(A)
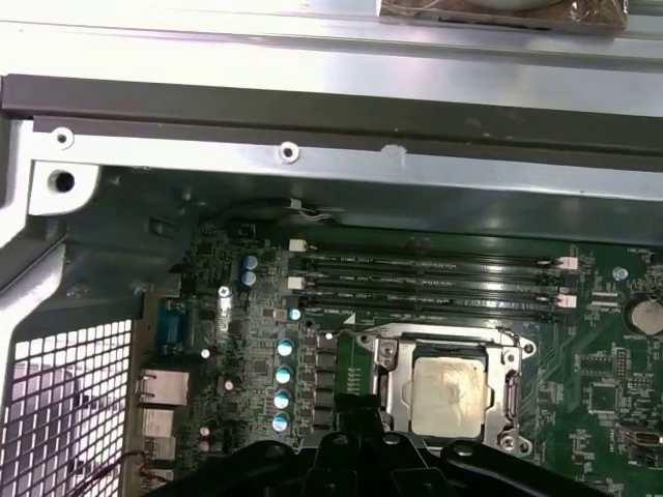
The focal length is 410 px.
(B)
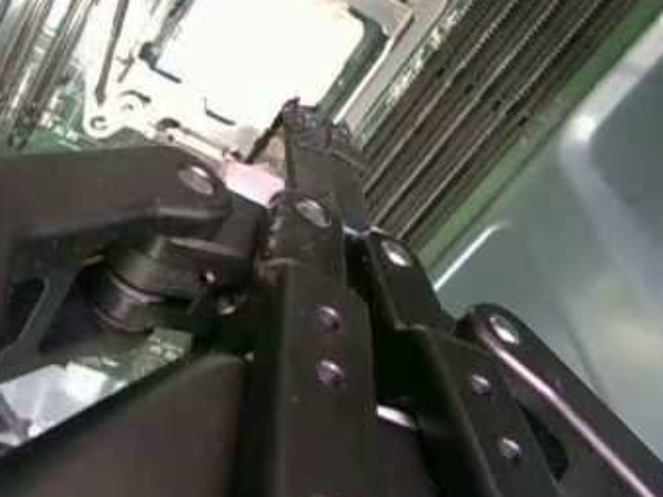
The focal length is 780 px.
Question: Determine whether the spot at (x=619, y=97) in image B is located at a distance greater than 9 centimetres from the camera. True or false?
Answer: True.

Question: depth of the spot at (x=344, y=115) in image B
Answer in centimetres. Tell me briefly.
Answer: The camera is 22.3 centimetres from the spot at (x=344, y=115) in image B.

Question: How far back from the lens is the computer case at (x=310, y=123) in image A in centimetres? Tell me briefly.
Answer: About 8.9 centimetres.

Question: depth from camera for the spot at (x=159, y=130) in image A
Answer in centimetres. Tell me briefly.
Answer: Depth: 9.0 centimetres.

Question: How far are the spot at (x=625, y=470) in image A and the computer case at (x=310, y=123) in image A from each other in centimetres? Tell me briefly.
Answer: Just about 27.0 centimetres.

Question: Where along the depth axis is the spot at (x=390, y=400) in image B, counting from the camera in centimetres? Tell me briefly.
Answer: 10.2 centimetres from the camera.

